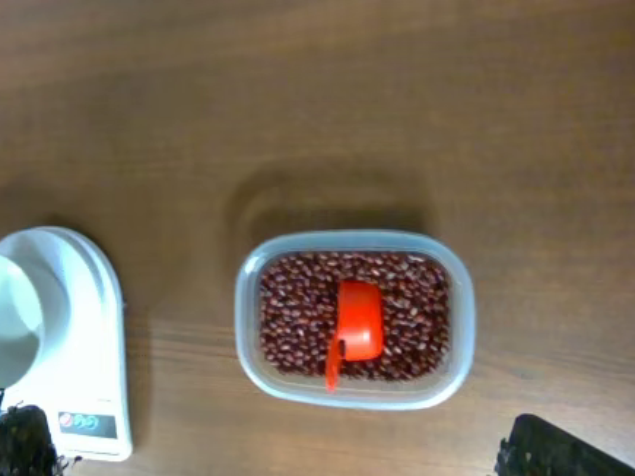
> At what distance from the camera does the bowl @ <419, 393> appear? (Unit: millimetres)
314
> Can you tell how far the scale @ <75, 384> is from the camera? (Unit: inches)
17.5
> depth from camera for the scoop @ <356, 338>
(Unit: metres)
0.327
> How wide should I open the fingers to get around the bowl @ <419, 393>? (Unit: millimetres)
161
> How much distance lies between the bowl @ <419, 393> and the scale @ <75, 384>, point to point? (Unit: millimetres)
316
